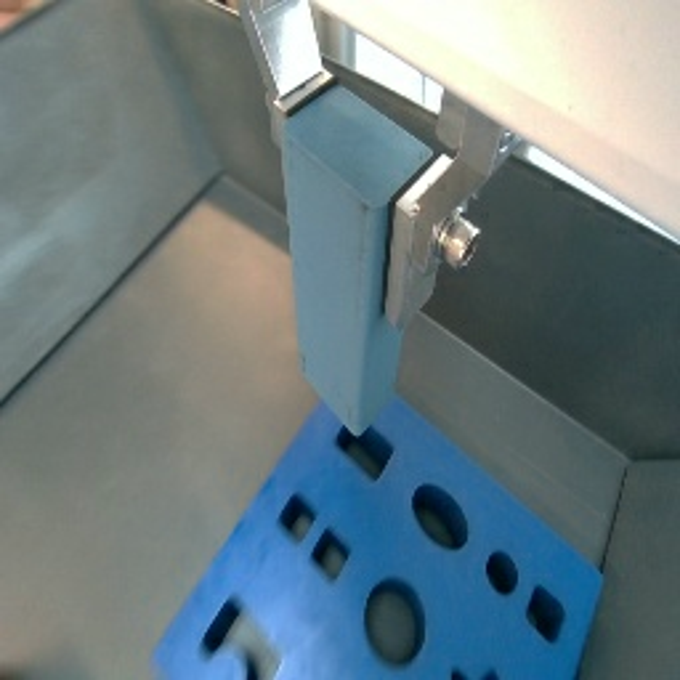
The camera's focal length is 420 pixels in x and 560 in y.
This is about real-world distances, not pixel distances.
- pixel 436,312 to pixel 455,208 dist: 13.4 inches
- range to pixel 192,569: 13.6 inches
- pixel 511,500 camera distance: 12.5 inches
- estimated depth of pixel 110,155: 18.5 inches
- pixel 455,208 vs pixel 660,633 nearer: Pixel 455,208
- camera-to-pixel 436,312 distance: 17.2 inches
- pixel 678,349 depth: 12.0 inches
